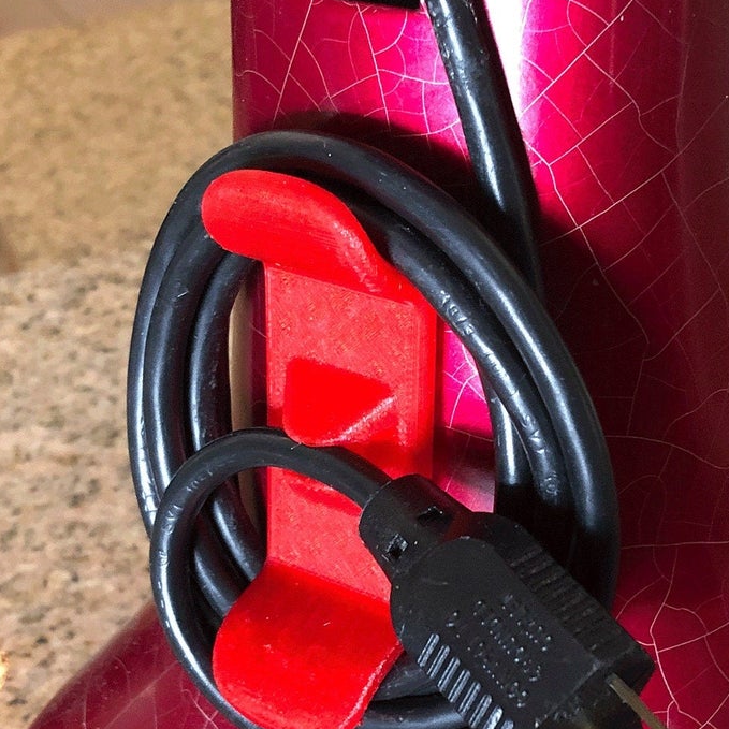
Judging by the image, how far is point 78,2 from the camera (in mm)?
2658

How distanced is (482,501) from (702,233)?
0.23 feet

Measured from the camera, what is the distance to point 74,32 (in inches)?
64.8

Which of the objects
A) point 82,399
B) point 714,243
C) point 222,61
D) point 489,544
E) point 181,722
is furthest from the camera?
point 222,61

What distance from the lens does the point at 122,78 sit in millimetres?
1550

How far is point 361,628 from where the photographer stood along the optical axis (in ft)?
0.96

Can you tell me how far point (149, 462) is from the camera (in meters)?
0.32

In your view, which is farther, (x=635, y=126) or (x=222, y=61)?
(x=222, y=61)

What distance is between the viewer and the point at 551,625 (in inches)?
9.1

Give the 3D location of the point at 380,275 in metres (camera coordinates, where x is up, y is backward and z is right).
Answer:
(0.02, -0.26, 0.00)

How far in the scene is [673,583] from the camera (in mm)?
303

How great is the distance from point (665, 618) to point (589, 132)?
4.1 inches

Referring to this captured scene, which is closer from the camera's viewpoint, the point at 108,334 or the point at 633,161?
the point at 633,161

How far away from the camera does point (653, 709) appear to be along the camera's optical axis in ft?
1.00

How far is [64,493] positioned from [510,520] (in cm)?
29

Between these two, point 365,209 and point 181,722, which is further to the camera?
point 181,722

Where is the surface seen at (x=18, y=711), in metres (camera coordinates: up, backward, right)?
(-0.10, -0.43, -0.10)

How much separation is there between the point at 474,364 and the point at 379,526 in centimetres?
4

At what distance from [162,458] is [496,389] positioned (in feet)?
0.30

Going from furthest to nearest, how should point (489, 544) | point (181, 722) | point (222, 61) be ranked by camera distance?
point (222, 61), point (181, 722), point (489, 544)

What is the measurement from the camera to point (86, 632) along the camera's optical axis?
455 millimetres

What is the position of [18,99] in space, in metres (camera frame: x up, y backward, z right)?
(0.30, -1.66, -0.39)

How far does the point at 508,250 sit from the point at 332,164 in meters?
0.04
